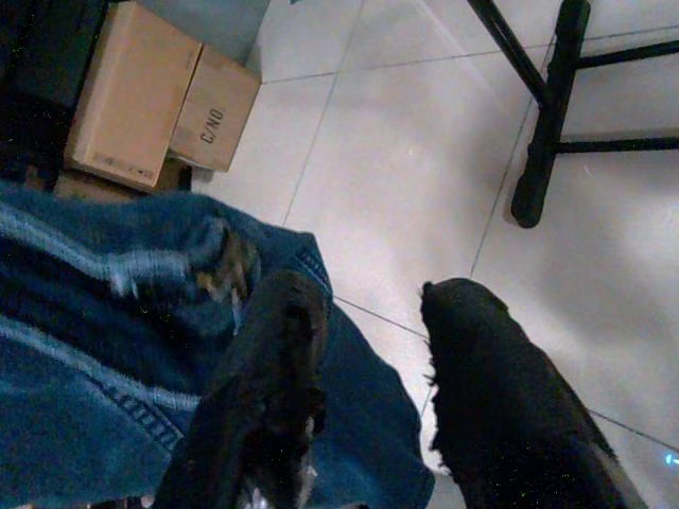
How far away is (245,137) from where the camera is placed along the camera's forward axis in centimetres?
148.6

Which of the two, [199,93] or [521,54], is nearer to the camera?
[521,54]

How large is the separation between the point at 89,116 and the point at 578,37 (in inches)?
50.69

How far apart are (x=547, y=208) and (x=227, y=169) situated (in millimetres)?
1143

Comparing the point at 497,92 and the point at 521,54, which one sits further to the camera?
the point at 497,92

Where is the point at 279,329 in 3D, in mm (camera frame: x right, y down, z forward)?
(-10, 14, 73)

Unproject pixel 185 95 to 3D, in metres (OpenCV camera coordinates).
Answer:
(-0.498, -0.496, 1.368)

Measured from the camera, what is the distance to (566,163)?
67.9 cm

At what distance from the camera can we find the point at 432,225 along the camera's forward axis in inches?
32.64

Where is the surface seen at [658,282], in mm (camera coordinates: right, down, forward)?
(423, 44, 557)

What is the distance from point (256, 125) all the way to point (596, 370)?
48.56 inches

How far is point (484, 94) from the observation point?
2.678 feet

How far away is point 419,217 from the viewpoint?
0.854 m

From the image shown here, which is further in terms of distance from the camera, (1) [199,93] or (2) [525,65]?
(1) [199,93]

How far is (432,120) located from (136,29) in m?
0.942

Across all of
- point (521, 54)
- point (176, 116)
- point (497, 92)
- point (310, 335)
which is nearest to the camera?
point (310, 335)

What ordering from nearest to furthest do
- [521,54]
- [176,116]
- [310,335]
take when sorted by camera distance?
[310,335]
[521,54]
[176,116]

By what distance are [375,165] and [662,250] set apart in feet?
1.897

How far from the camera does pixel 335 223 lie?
1025 millimetres

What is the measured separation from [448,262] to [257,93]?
3.430 feet

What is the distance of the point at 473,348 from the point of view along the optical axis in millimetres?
72

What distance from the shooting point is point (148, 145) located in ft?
4.417

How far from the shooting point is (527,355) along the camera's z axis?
2.65 inches
